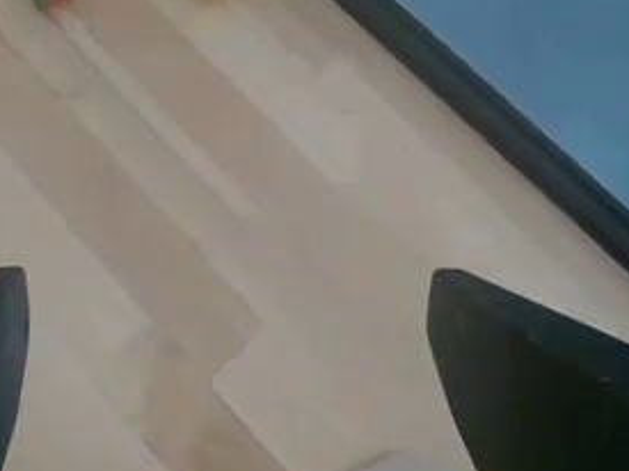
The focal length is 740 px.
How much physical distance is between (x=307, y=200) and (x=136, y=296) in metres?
0.12

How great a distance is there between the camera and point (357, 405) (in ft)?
1.41

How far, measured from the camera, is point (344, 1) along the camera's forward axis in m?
0.51

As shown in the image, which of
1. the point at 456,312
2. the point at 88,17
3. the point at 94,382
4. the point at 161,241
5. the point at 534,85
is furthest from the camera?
the point at 534,85

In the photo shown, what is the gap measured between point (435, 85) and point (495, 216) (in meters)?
0.09

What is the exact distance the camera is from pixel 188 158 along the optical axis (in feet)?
1.49

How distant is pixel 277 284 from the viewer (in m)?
0.44

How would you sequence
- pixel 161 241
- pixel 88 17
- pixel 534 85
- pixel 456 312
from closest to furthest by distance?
pixel 456 312 < pixel 161 241 < pixel 88 17 < pixel 534 85

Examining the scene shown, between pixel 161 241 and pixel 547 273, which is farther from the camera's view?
pixel 547 273

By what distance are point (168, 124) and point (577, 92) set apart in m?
1.38

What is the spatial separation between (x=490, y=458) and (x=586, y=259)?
1.385 feet

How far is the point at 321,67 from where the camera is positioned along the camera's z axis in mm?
498

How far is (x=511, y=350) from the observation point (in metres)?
0.09

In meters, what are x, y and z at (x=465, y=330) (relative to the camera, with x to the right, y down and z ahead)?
(0.019, 0.012, 0.103)

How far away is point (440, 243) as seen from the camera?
47.6 cm

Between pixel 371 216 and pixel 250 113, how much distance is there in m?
0.10

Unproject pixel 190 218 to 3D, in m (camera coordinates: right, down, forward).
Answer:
(-0.075, -0.010, 0.442)

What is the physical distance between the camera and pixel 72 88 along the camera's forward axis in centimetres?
44.9

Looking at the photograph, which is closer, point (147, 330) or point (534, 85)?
point (147, 330)

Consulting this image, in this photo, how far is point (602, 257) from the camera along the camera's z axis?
0.50m

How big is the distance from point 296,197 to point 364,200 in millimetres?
43

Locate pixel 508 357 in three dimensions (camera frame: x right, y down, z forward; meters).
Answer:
(0.022, 0.014, 0.093)
